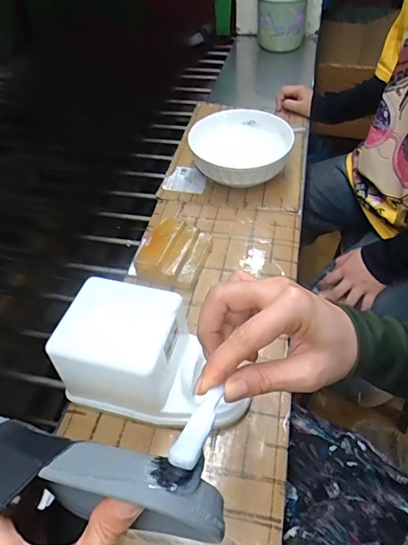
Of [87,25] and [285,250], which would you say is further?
[87,25]

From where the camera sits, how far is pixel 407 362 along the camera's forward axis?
30.0cm

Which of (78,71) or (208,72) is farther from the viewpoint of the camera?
(78,71)

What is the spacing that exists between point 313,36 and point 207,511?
1.335 meters

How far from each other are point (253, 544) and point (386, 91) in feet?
2.210

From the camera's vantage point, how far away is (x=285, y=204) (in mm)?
693

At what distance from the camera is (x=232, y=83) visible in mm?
1304

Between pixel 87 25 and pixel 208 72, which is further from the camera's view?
pixel 87 25

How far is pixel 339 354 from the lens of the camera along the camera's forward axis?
26.8 centimetres

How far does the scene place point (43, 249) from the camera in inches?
44.59

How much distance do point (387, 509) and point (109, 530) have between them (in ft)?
1.102

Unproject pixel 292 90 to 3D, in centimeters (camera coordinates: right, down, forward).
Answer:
(19.1, -39.1, 88.5)

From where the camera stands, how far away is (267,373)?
266 millimetres

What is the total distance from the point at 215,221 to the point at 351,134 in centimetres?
103.6

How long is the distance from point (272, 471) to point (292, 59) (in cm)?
115.1

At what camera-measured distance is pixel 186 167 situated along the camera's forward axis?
2.562ft

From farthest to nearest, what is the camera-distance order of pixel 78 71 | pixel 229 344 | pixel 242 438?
pixel 78 71
pixel 242 438
pixel 229 344

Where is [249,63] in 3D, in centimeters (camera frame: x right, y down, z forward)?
(13.7, -61.9, 122.0)

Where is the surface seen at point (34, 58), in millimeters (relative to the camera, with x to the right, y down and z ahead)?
(-572, -724, 1410)

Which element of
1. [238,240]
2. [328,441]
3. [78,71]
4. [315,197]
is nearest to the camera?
[328,441]

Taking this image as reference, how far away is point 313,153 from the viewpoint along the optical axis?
2057 millimetres

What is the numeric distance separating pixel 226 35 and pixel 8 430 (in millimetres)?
1342

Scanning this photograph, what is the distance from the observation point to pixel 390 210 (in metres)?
0.719
